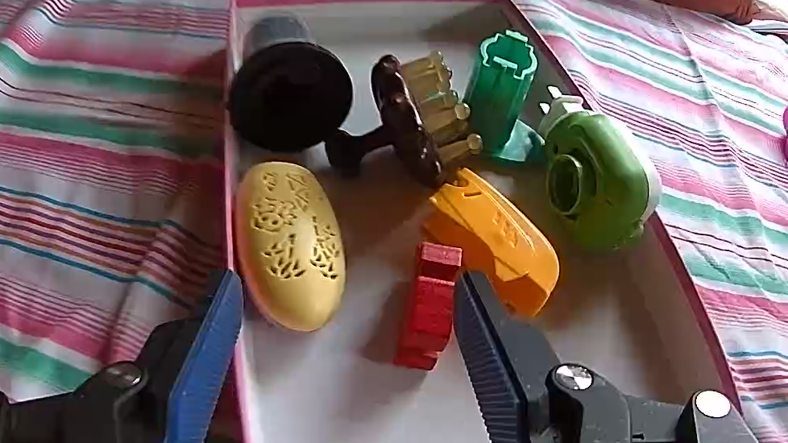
Which direction, right or left, would you tug the green round toy near column 599, row 180 to get it nearer the middle of the image? -> left
Putting the brown brush near column 412, row 122 and the black funnel near column 288, row 91 in a lunchbox without changing their sideways order in the image, on which side does the brown brush near column 412, row 122 end up: right or left? -> right
If a person looks straight into the lens, is the green round toy near column 599, row 180 on their left side relative to the brown brush near column 412, row 122? -> yes
If you stuck a marker halfway between the black funnel near column 288, row 91 and the green cup near column 498, row 91, which side of the marker would the green cup near column 498, row 91 be on, right or left? -> right
